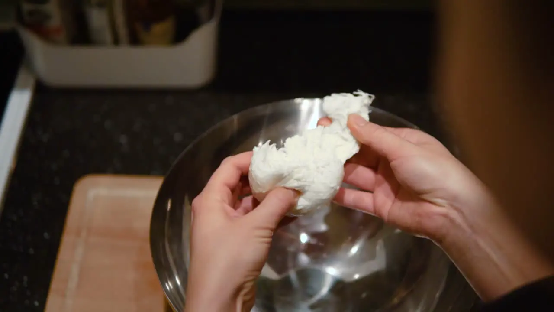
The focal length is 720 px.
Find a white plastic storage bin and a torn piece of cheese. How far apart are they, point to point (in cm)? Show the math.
White plastic storage bin: pixel (126, 62), depth ≈ 85.6 cm
Torn piece of cheese: pixel (311, 156), depth ≈ 63.9 cm
Difference across the image ≈ 23.9 cm
Depth difference = 85.6 - 63.9 = 21.7 cm
Straight-line distance = √(difference across the image² + depth difference²) = √(23.9² + 21.7²) = 32.3 cm
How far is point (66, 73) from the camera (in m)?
0.867
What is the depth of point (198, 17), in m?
0.881
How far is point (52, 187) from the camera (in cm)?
79.9
